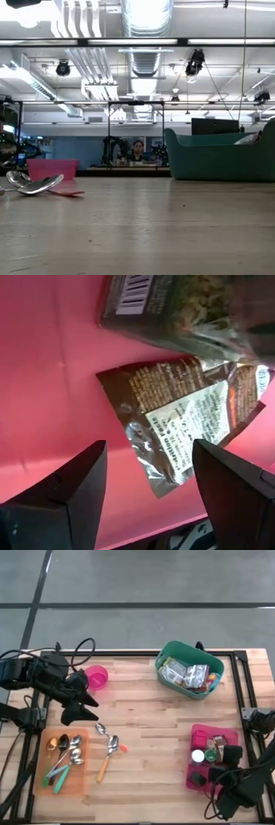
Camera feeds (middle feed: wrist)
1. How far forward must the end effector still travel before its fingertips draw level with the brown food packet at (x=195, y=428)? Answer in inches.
~2.0 in
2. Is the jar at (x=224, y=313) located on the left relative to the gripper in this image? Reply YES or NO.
NO
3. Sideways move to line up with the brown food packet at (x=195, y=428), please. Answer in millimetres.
Right: 30 mm
